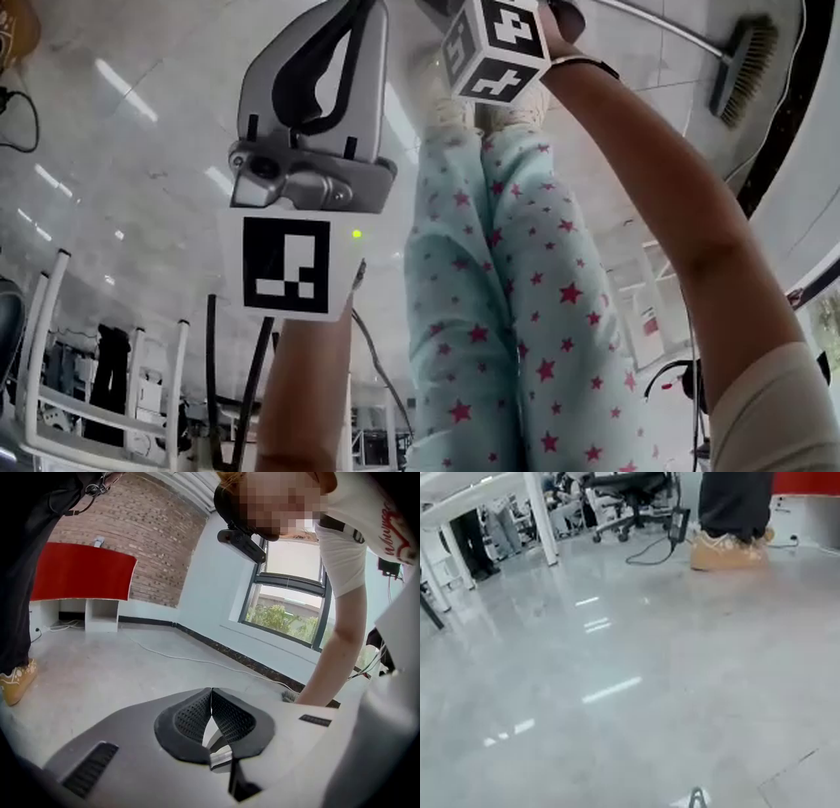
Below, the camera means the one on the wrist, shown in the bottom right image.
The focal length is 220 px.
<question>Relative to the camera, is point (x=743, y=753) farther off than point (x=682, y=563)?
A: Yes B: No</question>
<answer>B</answer>
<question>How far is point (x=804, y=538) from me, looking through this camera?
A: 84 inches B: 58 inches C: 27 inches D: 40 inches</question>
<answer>D</answer>
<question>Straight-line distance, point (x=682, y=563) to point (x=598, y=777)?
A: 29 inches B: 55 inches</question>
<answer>A</answer>
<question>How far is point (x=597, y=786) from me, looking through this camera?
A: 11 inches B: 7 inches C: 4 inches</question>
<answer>B</answer>
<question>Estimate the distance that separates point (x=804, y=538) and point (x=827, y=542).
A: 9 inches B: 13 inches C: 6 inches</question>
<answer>A</answer>
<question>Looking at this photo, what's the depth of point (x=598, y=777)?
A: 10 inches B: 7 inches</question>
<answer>B</answer>
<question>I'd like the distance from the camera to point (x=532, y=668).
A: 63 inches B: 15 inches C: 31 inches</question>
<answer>B</answer>
